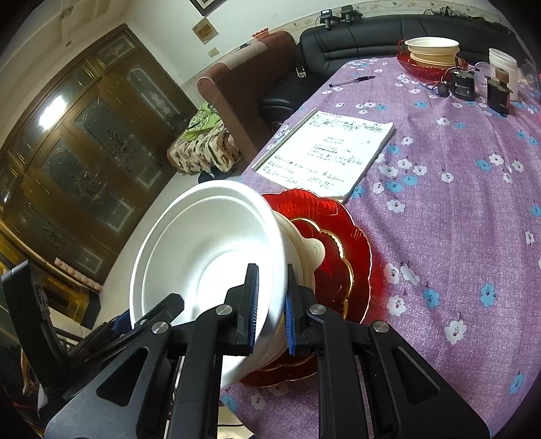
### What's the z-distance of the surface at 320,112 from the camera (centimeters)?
36.6

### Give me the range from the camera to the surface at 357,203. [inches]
8.8

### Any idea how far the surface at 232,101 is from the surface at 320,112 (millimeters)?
995

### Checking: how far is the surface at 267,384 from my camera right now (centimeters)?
12.6

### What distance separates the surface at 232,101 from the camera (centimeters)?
113.9

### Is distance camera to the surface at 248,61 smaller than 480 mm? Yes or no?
No.

